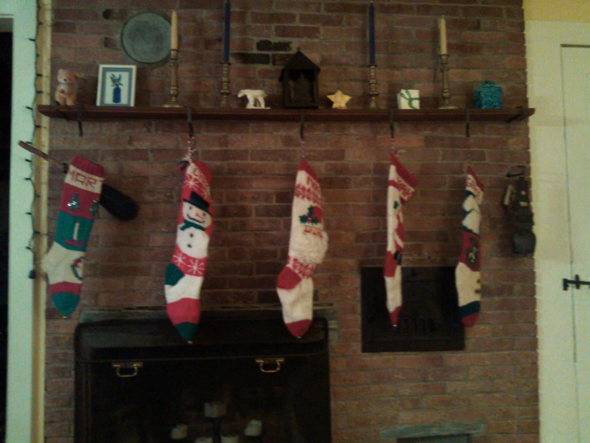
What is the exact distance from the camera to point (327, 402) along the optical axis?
153 centimetres

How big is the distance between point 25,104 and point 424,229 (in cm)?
184

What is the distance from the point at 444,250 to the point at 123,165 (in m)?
1.47

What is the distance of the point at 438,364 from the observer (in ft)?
5.67

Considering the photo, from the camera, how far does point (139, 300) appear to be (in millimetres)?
1647

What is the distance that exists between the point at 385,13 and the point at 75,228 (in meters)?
1.63

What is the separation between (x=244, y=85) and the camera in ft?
5.68

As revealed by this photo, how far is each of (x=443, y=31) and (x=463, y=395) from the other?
161 centimetres

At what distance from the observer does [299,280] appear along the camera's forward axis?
1.47 m

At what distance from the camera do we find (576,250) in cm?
182

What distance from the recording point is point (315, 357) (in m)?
1.54

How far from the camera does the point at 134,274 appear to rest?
1.65m

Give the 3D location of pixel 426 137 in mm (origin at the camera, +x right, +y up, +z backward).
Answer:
(604, 382, -1768)

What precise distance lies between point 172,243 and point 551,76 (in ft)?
6.33

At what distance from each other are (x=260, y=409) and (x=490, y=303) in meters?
1.12

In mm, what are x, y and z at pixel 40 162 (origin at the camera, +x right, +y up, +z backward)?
(-1101, 253, -1669)

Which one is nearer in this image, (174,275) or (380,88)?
(174,275)

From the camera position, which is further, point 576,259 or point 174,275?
point 576,259

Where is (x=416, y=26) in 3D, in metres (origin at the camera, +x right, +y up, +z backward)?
(0.56, 0.91, -1.80)

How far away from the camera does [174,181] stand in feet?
5.52
